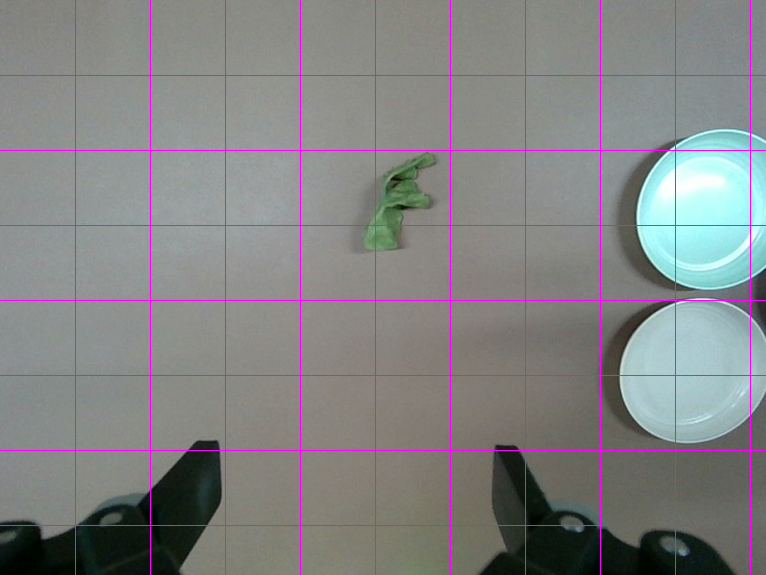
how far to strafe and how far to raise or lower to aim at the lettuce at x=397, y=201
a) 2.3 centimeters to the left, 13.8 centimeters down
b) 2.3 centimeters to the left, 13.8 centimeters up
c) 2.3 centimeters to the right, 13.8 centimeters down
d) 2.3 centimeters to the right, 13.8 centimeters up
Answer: d)
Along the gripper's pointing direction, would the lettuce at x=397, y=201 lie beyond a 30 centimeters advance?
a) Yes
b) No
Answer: a)
